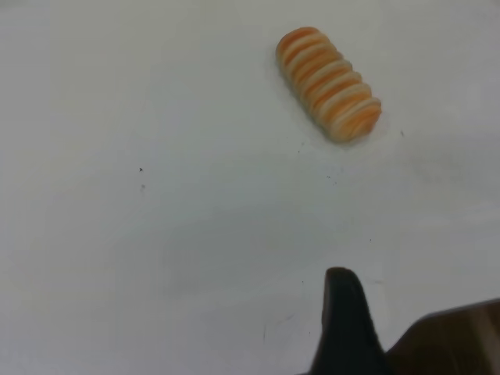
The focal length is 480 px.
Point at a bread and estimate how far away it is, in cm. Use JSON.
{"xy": [332, 91], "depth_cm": 48.1}
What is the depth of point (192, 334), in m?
0.418
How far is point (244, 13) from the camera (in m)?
0.586
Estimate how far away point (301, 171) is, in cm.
48.4
